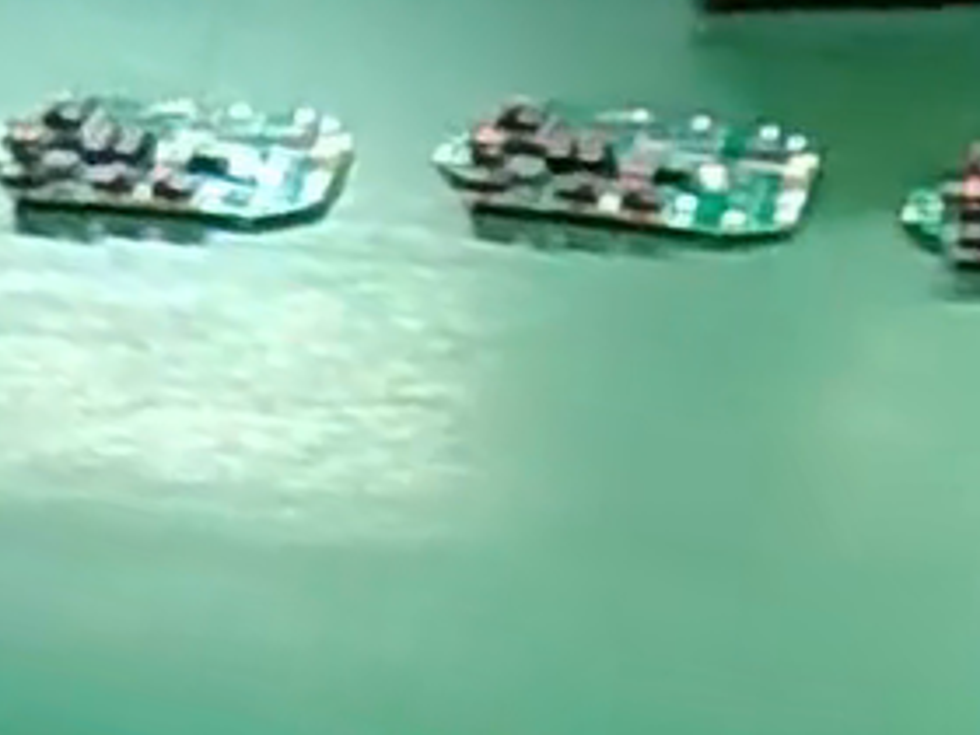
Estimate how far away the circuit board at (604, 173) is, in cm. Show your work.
Edges: (436, 151), (814, 200)
Real size ≈ 10.2 cm
Size in pixels = √((814 - 436)² + (200 - 151)²) = 381 px
Focal length ≈ 2270 px
Distance from the camera = focal length · real size / size in pixels = 2270 · 10.2 / 381 = 60.8 cm
